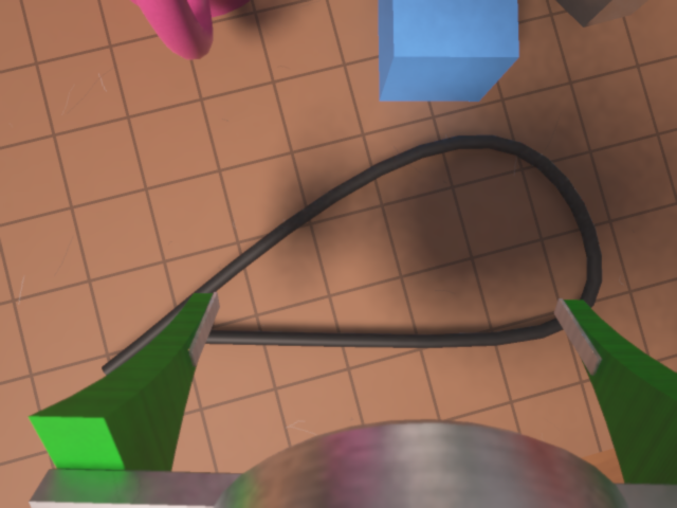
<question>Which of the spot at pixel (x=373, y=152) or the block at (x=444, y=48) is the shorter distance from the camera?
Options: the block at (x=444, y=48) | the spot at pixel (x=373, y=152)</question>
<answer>the block at (x=444, y=48)</answer>
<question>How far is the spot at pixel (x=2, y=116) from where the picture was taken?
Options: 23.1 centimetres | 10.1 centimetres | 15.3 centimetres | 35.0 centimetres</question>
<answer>15.3 centimetres</answer>
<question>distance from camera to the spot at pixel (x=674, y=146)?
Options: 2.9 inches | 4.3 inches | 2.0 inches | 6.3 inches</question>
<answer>6.3 inches</answer>
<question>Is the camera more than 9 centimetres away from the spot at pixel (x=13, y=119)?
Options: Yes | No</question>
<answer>Yes</answer>
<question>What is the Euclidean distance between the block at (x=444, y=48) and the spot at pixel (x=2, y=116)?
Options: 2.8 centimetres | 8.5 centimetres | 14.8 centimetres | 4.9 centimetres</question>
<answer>14.8 centimetres</answer>
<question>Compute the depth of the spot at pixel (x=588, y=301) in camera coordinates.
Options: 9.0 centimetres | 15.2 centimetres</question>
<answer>15.2 centimetres</answer>
